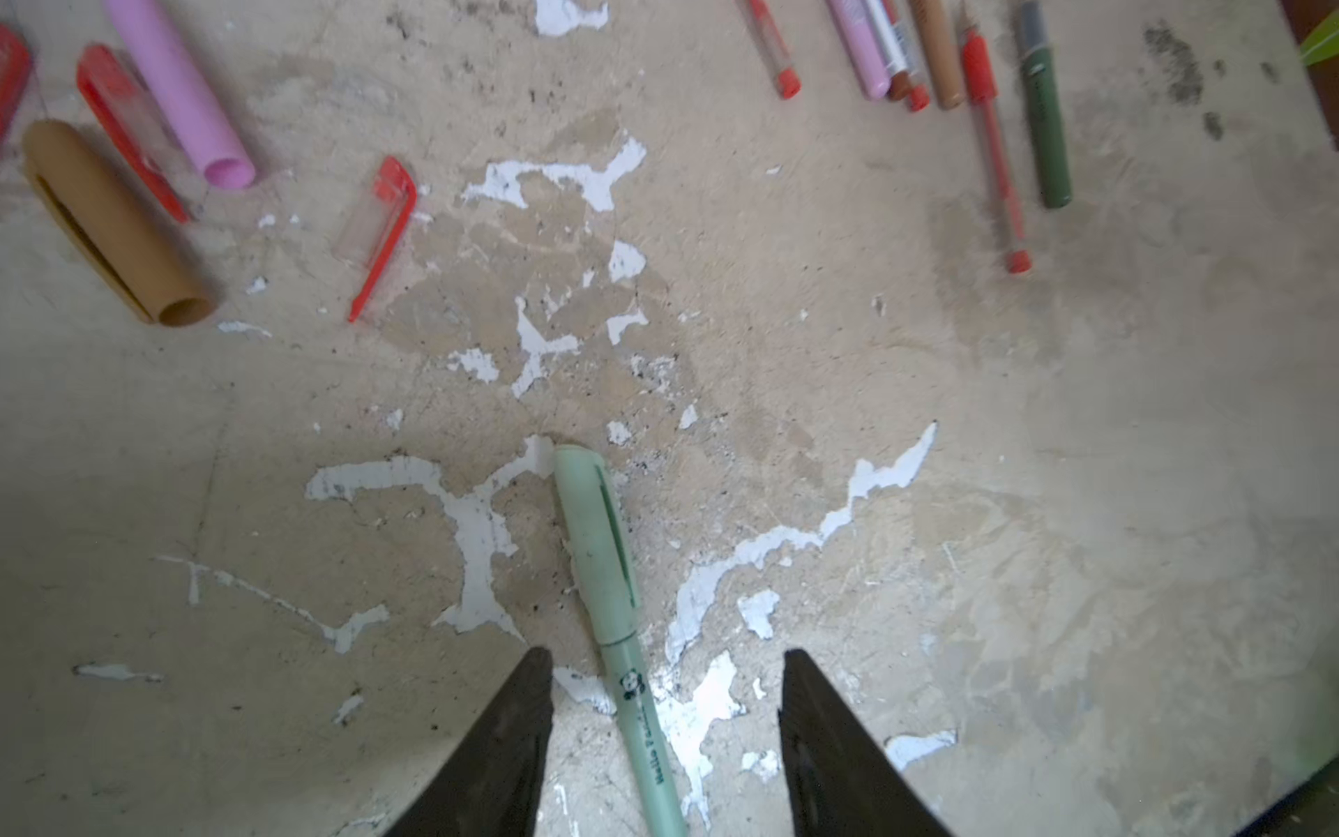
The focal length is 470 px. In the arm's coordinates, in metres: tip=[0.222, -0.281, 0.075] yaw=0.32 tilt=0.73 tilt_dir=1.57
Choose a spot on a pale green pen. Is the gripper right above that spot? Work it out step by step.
Pale green pen: at (602, 559)
Where the gripper would land: (617, 632)
Offset right in the picture ≈ -0.005 m
Offset up in the picture ≈ 0.021 m
Picture right, in the arm's axes = (cos(yaw), sin(yaw)) = (cos(0.32), sin(0.32)) = (0.949, 0.315)
Picture up, in the arm's axes = (-sin(yaw), cos(yaw)) = (-0.315, 0.949)
Move = offset right * picture right + offset up * picture up = -0.005 * (0.949, 0.315) + 0.021 * (-0.315, 0.949) = (-0.011, 0.018) m
Goal = tip + move = (0.222, -0.281) + (-0.011, 0.018) = (0.211, -0.263) m
Distance to move = sqrt((-0.011)^2 + 0.018^2) = 0.021 m
Lined up (within 0.02 m)? 0.021 >= 0.02, so no
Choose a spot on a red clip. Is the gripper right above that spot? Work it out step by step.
Red clip: at (118, 100)
Where the gripper would land: (617, 632)
Offset right in the picture ≈ -0.148 m
Offset up in the picture ≈ 0.143 m
Picture right, in the arm's axes = (cos(yaw), sin(yaw)) = (cos(0.32), sin(0.32)) = (0.949, 0.315)
Picture up, in the arm's axes = (-sin(yaw), cos(yaw)) = (-0.315, 0.949)
Move = offset right * picture right + offset up * picture up = -0.148 * (0.949, 0.315) + 0.143 * (-0.315, 0.949) = (-0.185, 0.089) m
Goal = tip + move = (0.222, -0.281) + (-0.185, 0.089) = (0.037, -0.192) m
Distance to move = sqrt((-0.185)^2 + 0.089^2) = 0.205 m
Lined up (within 0.02 m)? 0.205 >= 0.02, so no
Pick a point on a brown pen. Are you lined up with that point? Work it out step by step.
Brown pen: at (946, 82)
Where the gripper would land: (617, 632)
Offset right in the picture ≈ 0.157 m
Offset up in the picture ≈ 0.225 m
Picture right, in the arm's axes = (cos(yaw), sin(yaw)) = (cos(0.32), sin(0.32)) = (0.949, 0.315)
Picture up, in the arm's axes = (-sin(yaw), cos(yaw)) = (-0.315, 0.949)
Move = offset right * picture right + offset up * picture up = 0.157 * (0.949, 0.315) + 0.225 * (-0.315, 0.949) = (0.078, 0.263) m
Goal = tip + move = (0.222, -0.281) + (0.078, 0.263) = (0.300, -0.018) m
Distance to move = sqrt(0.078^2 + 0.263^2) = 0.274 m
Lined up (within 0.02 m)? 0.274 >= 0.02, so no
